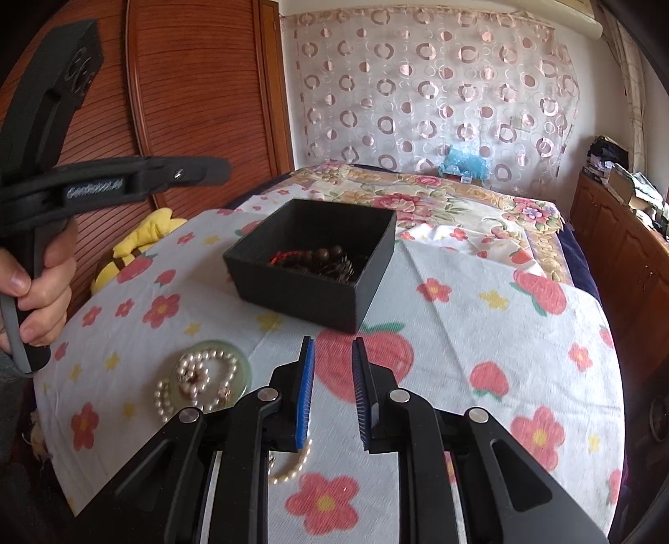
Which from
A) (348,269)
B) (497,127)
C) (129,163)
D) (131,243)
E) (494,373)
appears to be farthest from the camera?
(497,127)

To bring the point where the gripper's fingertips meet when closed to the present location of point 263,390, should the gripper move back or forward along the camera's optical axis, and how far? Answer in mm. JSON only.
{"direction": "back", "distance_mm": 53}

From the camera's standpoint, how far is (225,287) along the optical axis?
273 millimetres

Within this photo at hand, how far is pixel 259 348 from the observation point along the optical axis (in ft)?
0.678

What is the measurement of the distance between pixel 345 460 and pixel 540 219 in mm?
1272

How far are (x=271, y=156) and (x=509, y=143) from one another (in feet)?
5.457

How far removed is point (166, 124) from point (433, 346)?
1.048 m

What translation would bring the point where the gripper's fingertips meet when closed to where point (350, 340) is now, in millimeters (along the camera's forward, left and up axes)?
(78, -13, -11)

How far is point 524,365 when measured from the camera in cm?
16.4

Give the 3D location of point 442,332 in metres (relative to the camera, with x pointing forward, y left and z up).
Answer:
(0.204, -0.093, -0.043)

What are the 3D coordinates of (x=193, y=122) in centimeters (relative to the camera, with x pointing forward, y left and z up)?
(77.1, 55.7, 63.5)

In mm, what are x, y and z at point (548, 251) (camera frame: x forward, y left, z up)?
(722, -821, 116)

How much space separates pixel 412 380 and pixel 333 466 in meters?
0.084

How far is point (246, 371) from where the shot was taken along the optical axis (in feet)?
0.614

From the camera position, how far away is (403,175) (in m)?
1.286

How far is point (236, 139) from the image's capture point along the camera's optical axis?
3.300ft

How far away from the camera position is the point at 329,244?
0.301 metres

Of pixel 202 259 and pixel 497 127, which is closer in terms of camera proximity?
pixel 202 259

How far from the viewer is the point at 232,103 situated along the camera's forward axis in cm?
89.5

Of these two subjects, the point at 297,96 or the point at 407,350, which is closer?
the point at 407,350

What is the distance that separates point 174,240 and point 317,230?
0.268 metres

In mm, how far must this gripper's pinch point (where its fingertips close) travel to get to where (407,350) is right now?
89

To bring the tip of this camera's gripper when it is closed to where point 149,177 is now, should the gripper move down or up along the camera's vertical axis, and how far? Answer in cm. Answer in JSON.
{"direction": "up", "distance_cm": 8.4}

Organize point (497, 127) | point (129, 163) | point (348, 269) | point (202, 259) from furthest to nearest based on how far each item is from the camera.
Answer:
point (497, 127) > point (202, 259) > point (348, 269) > point (129, 163)

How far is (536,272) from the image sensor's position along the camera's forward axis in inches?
19.62

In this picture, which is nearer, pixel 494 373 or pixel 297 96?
pixel 494 373

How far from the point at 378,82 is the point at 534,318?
6.674ft
